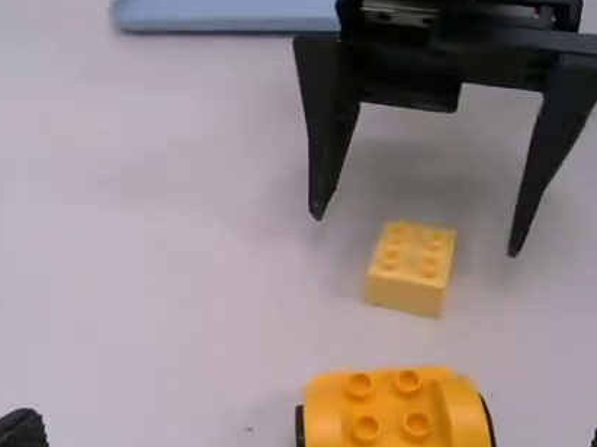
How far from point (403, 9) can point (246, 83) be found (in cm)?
19.9

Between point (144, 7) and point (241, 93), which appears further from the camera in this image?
point (144, 7)

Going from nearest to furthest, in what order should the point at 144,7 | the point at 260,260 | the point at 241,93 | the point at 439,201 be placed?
the point at 260,260
the point at 439,201
the point at 241,93
the point at 144,7

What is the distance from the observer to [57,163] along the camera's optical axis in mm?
344

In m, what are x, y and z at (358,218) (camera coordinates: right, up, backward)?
(0.031, 0.003, -0.290)

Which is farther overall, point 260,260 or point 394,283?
point 260,260

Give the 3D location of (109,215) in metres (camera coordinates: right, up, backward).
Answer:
(-0.099, 0.004, -0.302)

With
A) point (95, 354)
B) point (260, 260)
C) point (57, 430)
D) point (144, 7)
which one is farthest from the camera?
point (144, 7)

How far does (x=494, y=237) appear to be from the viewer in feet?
0.90

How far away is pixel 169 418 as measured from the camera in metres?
0.21

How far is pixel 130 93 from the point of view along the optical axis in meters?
0.41

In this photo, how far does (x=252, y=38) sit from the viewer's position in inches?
18.43

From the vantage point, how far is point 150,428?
207 millimetres

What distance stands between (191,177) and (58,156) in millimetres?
90

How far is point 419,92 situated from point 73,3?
0.42m

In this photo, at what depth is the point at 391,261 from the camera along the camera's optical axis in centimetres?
23.4

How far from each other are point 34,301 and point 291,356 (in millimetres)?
122

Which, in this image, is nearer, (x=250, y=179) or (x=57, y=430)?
(x=57, y=430)

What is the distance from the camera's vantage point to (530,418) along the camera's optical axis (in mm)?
200

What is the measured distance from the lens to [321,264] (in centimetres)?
26.6

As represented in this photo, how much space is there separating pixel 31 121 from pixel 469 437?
1.123 ft

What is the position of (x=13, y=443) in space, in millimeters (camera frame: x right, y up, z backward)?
(-43, -33, -85)
